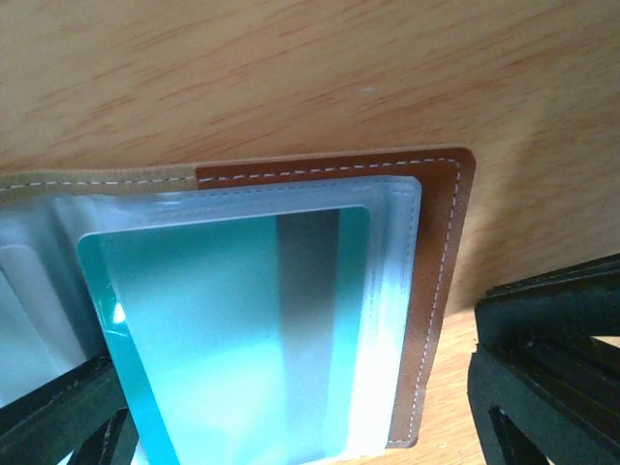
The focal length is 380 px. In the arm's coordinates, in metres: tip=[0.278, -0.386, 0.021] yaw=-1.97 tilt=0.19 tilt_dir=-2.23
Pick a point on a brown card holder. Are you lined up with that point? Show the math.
Brown card holder: pixel (444, 170)
Spot straight below the gripper: (309, 363)
Gap right in the picture ~ 0.030 m
Gap up in the picture ~ 0.047 m
Picture right, in the arm's axes = (cos(yaw), sin(yaw)) = (cos(-1.97), sin(-1.97)) = (-0.389, -0.921)
Picture up, in the arm's axes = (-sin(yaw), cos(yaw)) = (0.921, -0.389)
Move = gap right * picture right + gap up * picture up = 0.030 * (-0.389, -0.921) + 0.047 * (0.921, -0.389) = (0.032, -0.046) m
Target = tip + move = (0.278, -0.386) + (0.032, -0.046) = (0.310, -0.432) m
Distance to move = sqrt(0.032**2 + (-0.046)**2) = 0.056 m
Lined up (within 0.02 m)? 0.056 >= 0.02, so no
